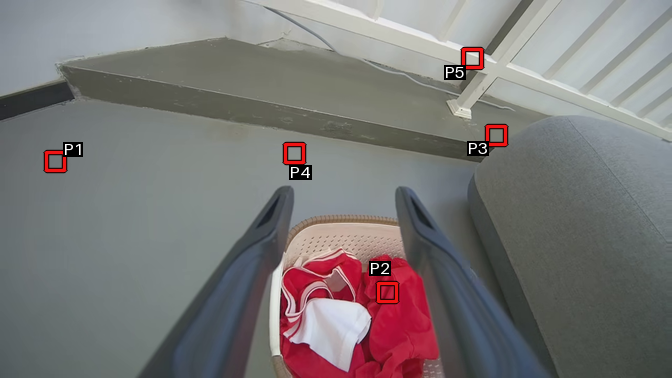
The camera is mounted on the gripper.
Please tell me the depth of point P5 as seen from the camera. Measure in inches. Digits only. 26.7
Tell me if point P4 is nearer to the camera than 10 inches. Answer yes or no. No.
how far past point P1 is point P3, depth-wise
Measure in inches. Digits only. 15.5
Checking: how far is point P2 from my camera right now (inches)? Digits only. 16.0
